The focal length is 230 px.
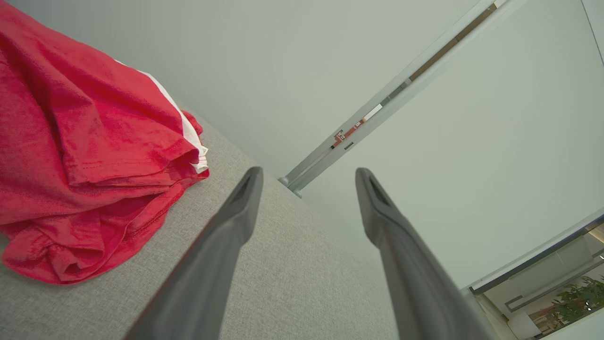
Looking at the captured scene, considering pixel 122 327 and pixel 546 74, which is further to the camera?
pixel 546 74

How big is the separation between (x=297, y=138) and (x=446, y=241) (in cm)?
76.0

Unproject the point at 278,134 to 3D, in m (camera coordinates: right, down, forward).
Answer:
(-0.076, -0.094, 0.763)

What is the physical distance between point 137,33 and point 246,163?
54.0cm

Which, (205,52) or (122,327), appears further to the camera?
(205,52)

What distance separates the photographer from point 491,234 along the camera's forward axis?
937 millimetres

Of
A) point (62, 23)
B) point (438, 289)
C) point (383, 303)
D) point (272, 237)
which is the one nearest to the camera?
point (438, 289)

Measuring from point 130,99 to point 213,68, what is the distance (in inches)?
20.53

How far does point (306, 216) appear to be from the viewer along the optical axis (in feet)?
1.567

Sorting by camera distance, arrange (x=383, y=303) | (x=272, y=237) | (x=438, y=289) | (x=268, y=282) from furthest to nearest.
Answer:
(x=383, y=303)
(x=272, y=237)
(x=268, y=282)
(x=438, y=289)

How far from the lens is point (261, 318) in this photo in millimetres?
247

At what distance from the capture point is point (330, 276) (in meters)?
0.388

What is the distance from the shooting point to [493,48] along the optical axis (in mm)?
638

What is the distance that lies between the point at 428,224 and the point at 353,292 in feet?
2.137

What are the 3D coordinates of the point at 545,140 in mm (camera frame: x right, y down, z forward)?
(834, -75, 754)

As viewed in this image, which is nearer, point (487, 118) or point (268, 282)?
point (268, 282)

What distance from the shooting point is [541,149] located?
768 millimetres

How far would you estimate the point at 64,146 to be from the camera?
14.6cm

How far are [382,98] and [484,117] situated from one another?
1.114ft

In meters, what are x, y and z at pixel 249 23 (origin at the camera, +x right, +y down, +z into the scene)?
(-0.141, -0.378, 0.624)

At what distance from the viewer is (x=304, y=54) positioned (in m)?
0.657

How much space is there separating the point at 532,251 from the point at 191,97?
1492 millimetres

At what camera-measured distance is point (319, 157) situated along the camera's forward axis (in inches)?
31.40
